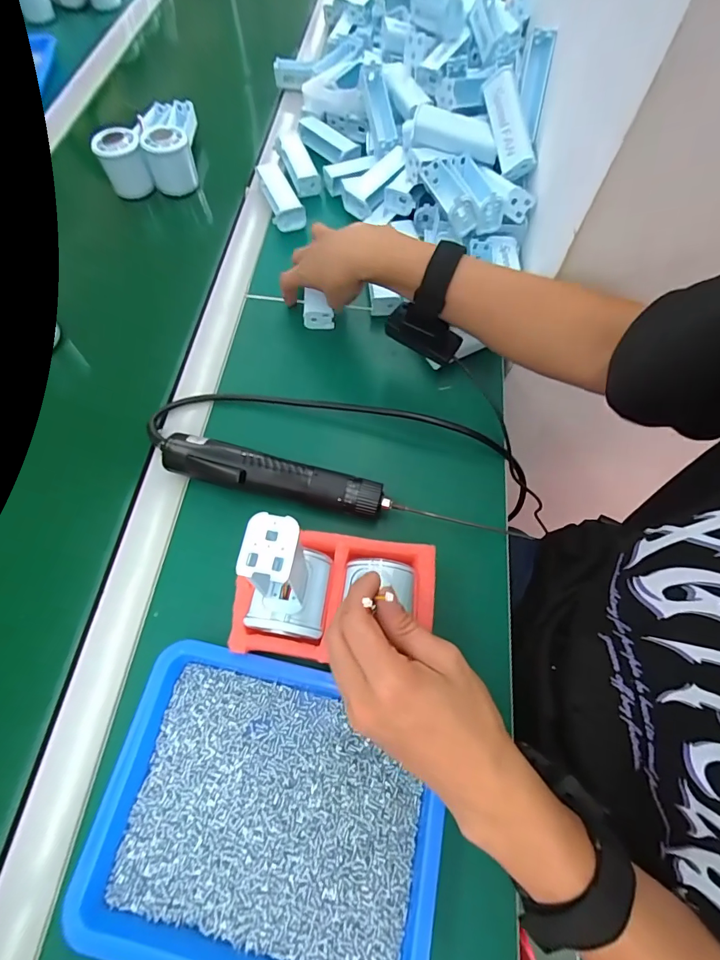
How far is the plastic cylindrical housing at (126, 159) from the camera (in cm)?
57.7
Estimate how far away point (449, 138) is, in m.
0.476
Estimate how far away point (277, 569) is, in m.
0.247
